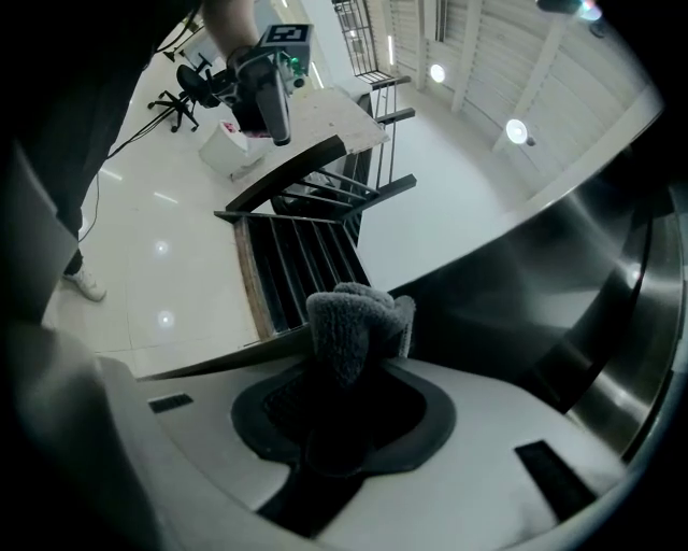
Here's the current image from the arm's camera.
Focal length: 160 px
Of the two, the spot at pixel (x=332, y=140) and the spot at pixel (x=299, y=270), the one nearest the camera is the spot at pixel (x=332, y=140).
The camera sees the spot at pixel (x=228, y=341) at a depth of 0.9 meters.
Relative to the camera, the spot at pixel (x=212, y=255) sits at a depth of 1.1 meters.
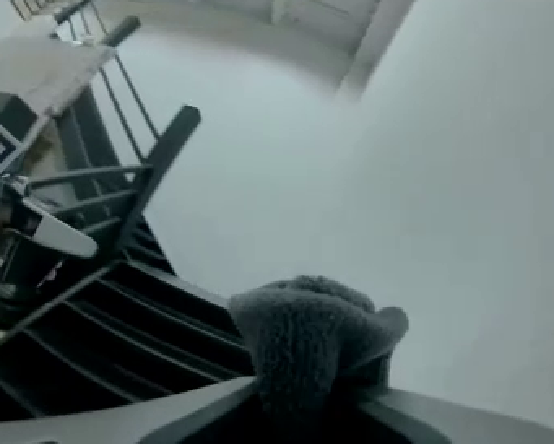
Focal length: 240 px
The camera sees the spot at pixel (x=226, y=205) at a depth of 2.7 meters.
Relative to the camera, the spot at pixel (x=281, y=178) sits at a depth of 2.9 meters.
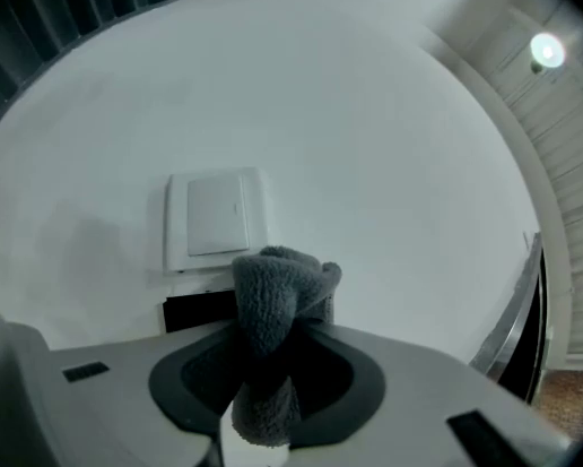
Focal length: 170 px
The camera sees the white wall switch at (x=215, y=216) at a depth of 0.1 meters.
